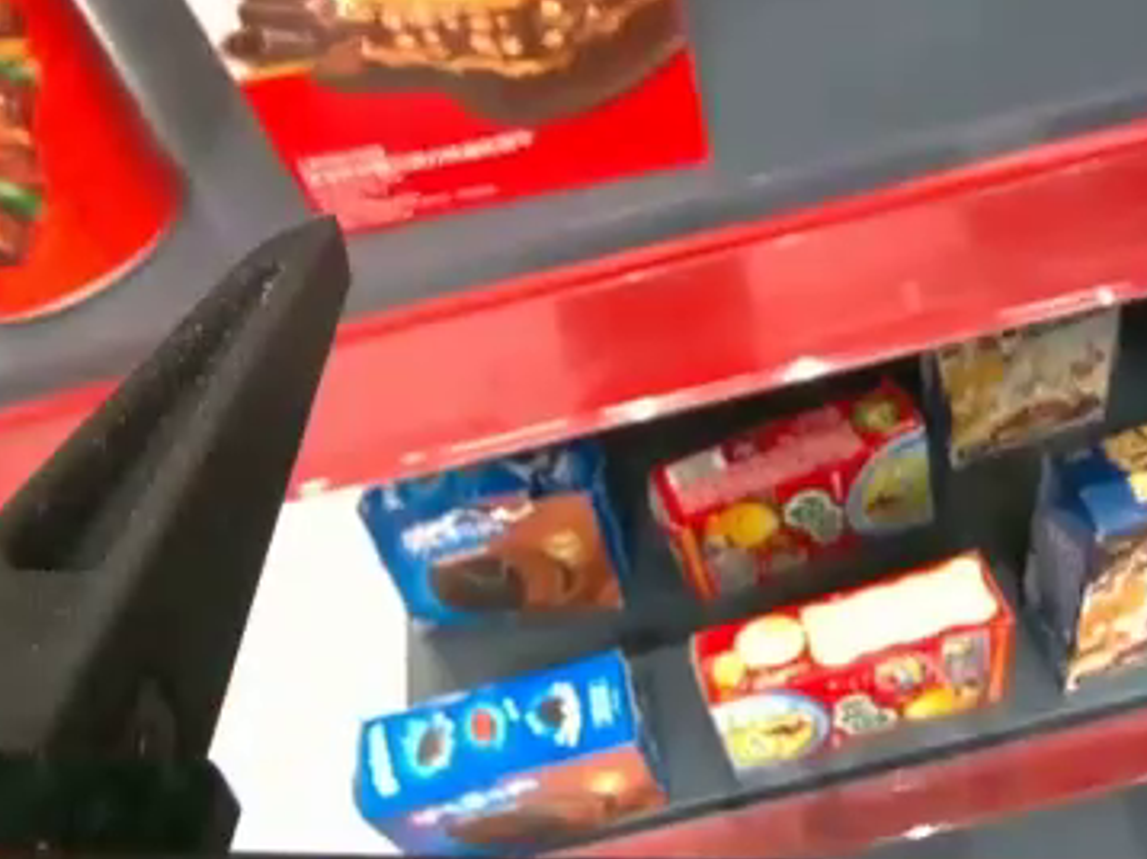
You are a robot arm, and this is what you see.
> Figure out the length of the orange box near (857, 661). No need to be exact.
14cm
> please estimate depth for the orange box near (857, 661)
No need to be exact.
46cm
